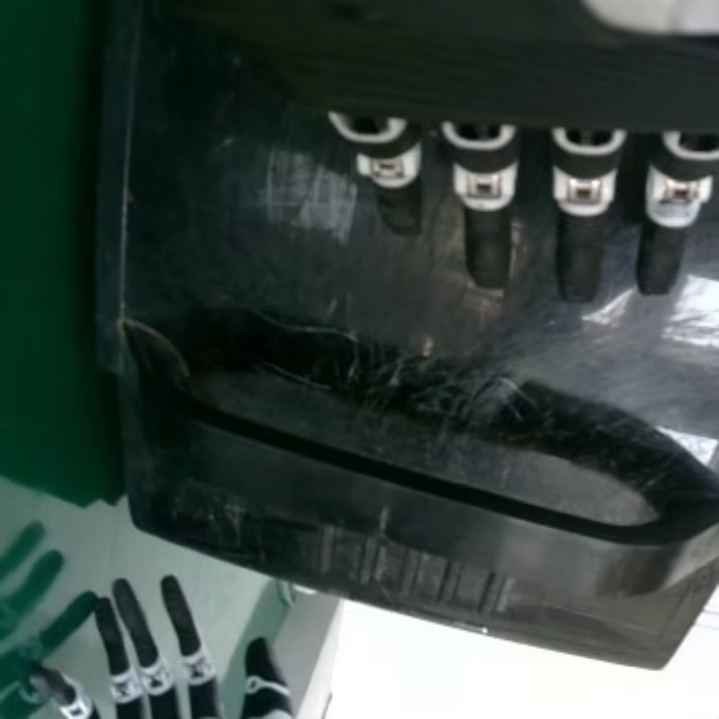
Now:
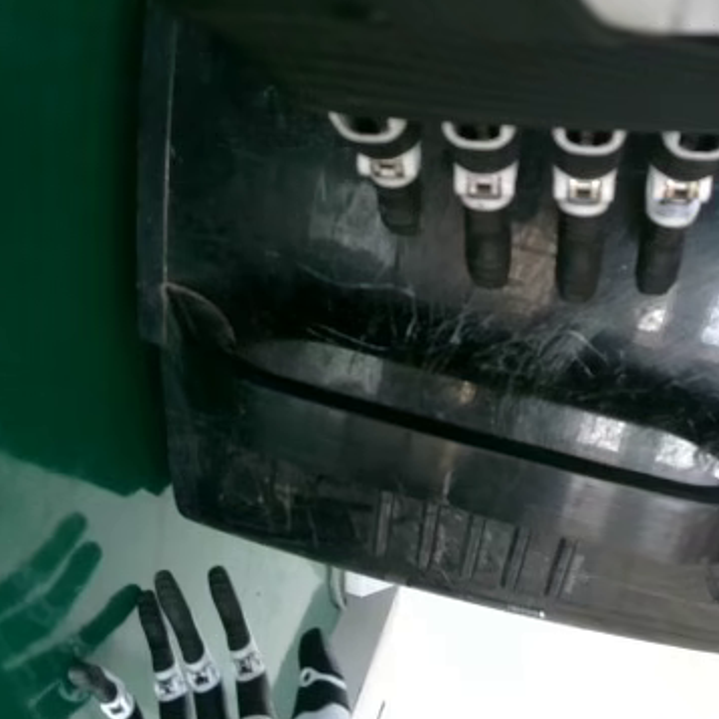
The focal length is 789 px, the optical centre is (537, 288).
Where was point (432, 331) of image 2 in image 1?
[372, 373]
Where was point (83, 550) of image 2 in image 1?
[46, 559]
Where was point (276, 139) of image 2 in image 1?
[227, 191]
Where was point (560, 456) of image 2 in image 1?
[489, 496]
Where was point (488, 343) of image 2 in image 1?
[425, 386]
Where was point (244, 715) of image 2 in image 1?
[196, 718]
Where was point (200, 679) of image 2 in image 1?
[154, 682]
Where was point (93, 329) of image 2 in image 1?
[54, 357]
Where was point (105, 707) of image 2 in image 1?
[65, 710]
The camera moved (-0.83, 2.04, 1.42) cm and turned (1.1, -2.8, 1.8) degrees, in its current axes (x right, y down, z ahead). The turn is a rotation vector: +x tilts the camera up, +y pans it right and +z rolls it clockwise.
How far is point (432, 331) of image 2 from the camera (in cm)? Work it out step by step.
In image 1: (372, 373)
Lens distortion: small
Corrected for the turn = (372, 373) rotated by (-1.1, 2.8, -1.8) degrees = (414, 392)
Shift in y = 392 - 331 = 61 px
Pixels from centre = 392 - 288 = 104 px
Depth = (focal length × move down - pixels from centre × move ahead) / shift = (789 × 2.04 - 104 × 1.42) / 61 = (1609.56 - 147.68) / 61 = 1461.88 / 61 = 24.0 cm
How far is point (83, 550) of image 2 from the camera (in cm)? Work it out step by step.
In image 1: (46, 559)
Lens distortion: too large to triangulate
Depth ≈ 25.9 cm
